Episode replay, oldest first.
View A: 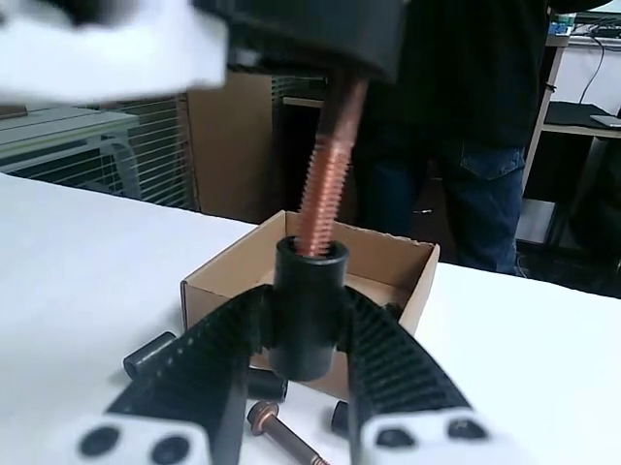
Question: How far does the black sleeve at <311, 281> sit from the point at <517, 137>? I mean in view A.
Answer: In the real scene, the point at <517, 137> and the black sleeve at <311, 281> are separated by 87.1cm, point to point.

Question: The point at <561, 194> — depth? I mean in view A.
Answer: Looking through the camera, the point at <561, 194> is about 186.2cm away.

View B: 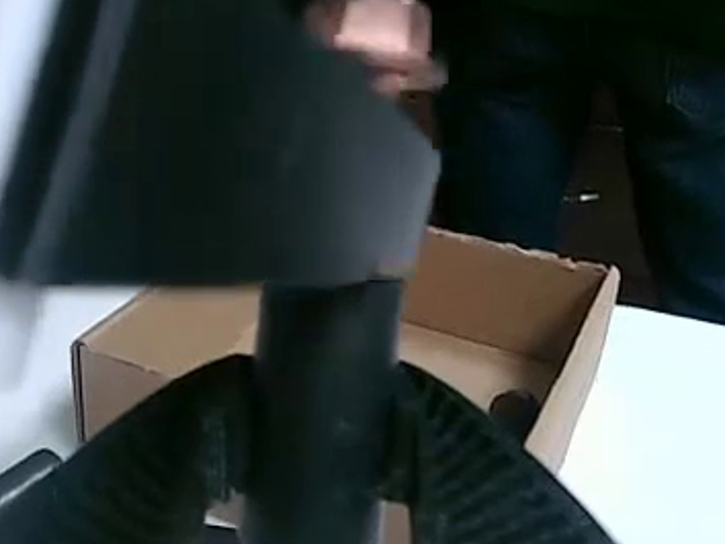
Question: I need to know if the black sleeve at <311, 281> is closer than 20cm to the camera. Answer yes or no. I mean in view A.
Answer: yes

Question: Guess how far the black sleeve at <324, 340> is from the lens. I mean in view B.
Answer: The black sleeve at <324, 340> sits 11.9cm from the camera.

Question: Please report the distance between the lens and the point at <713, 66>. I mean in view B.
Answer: The distance from the camera to the point at <713, 66> is 80.5cm.

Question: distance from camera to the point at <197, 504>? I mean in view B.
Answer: The distance from the camera to the point at <197, 504> is 10.7cm.

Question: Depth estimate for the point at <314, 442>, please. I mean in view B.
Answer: Along the camera's viewing axis, the point at <314, 442> is 12.3cm out.

